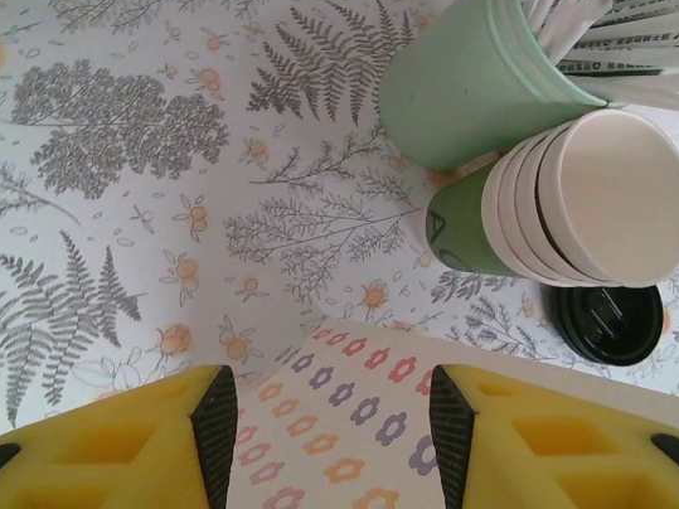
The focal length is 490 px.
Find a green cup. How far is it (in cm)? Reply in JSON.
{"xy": [455, 232], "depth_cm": 31.6}
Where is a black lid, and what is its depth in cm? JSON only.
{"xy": [612, 325], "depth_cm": 39.3}
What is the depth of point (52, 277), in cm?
29.2
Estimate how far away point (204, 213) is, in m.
0.33
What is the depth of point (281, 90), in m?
0.36
